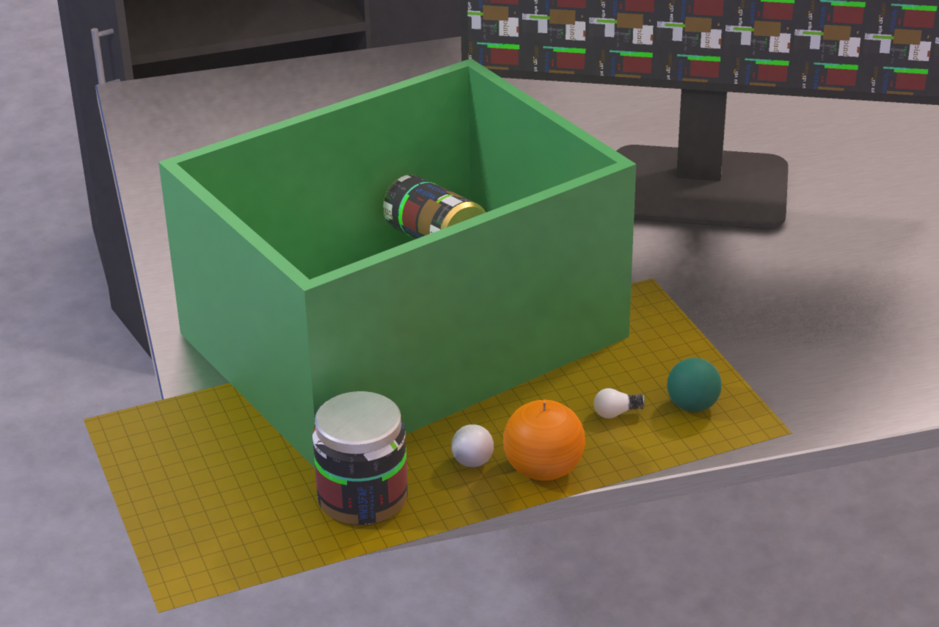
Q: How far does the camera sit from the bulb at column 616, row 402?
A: about 1.91 m
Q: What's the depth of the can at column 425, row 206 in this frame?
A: about 2.05 m
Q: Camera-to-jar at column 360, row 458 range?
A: about 1.74 m
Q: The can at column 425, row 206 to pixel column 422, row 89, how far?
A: about 0.14 m
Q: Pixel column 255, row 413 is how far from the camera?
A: about 1.94 m
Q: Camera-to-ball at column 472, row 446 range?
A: about 1.84 m
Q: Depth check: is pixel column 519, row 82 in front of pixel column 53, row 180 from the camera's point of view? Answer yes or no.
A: yes
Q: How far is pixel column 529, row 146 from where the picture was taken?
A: about 2.06 m
